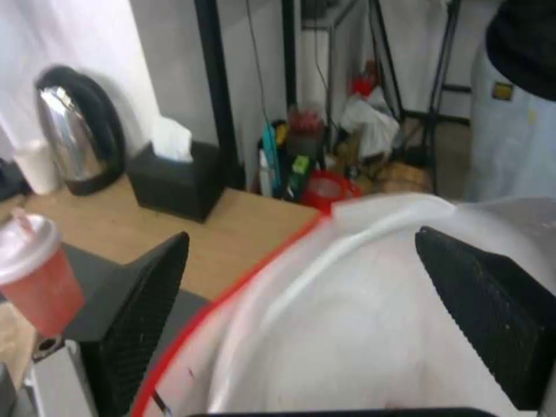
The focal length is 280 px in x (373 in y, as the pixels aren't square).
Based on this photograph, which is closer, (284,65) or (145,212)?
(145,212)

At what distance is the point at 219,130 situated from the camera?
2.666ft

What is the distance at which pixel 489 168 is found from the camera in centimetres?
82.1

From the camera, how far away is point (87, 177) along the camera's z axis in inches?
29.61

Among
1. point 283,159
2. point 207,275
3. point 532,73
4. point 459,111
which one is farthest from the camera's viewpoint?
point 459,111

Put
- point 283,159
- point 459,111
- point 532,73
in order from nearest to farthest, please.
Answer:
point 532,73, point 283,159, point 459,111

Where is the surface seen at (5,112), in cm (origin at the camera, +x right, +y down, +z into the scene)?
(-102.7, -27.9, 104.2)

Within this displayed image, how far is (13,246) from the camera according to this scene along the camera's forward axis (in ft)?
1.18

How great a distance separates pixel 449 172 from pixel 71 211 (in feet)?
7.04

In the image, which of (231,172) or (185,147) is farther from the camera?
(231,172)

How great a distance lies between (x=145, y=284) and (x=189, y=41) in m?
0.78

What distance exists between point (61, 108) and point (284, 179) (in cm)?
69.4

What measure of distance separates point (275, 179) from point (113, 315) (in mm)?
975

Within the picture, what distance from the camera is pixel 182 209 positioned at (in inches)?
26.40

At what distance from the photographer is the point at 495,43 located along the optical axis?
749mm

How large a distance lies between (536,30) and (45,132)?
1195mm

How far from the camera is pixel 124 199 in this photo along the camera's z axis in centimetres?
74.6

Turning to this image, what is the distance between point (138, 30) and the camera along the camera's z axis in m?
0.63

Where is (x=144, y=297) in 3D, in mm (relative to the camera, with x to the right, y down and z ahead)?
(-43, 20, 88)

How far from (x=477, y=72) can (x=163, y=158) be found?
89.2 cm

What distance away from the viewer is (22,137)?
3.541 feet

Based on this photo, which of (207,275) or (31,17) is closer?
(207,275)

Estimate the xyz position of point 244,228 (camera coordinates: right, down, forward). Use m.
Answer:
(-0.083, 0.031, 0.651)
